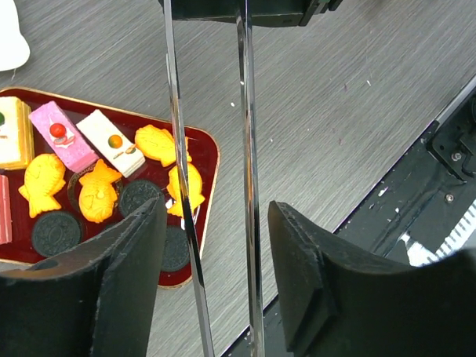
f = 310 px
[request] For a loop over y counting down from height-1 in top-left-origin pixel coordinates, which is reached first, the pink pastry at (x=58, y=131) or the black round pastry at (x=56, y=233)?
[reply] the black round pastry
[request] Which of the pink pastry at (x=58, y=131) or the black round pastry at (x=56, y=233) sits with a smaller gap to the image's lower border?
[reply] the black round pastry
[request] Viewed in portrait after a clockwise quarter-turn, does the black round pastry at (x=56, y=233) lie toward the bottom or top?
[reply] top
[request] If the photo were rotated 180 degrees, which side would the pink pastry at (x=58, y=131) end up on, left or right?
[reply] right
